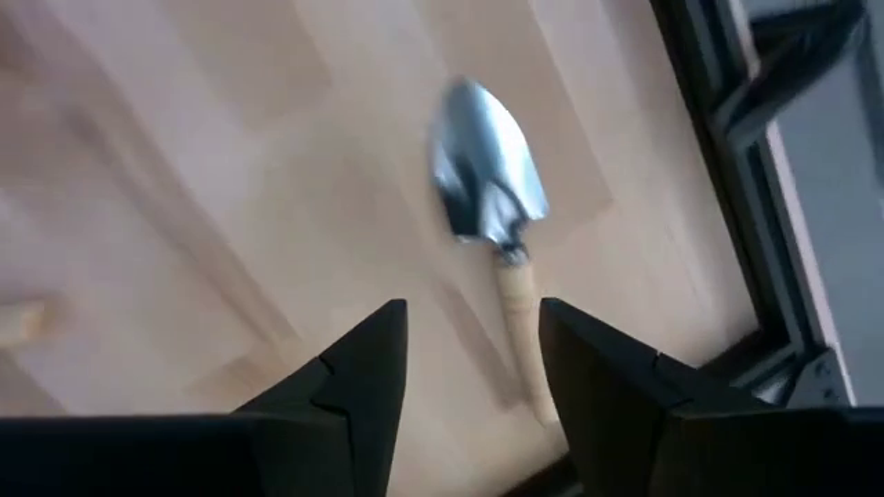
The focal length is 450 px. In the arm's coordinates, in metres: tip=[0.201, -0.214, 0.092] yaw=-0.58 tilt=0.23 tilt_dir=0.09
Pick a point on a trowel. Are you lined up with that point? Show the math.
Trowel: pixel (486, 187)
Going straight down, the gripper lands at: (424, 238)
Error right in the image ≈ 0.029 m
Error up in the image ≈ 0.023 m
Image right, in the arm's axes = (cos(yaw), sin(yaw)) = (cos(-0.58), sin(-0.58)) = (0.836, -0.548)
Image up, in the arm's axes = (-sin(yaw), cos(yaw)) = (0.548, 0.836)
Move = error right * image right + error up * image up = 0.029 * (0.836, -0.548) + 0.023 * (0.548, 0.836) = (0.037, 0.003) m
Target = tip + move = (0.201, -0.214) + (0.037, 0.003) = (0.238, -0.211) m
Length of the move = sqrt(0.037^2 + 0.003^2) = 0.037 m
Lined up (within 0.02 m)? 0.037 >= 0.02, so no
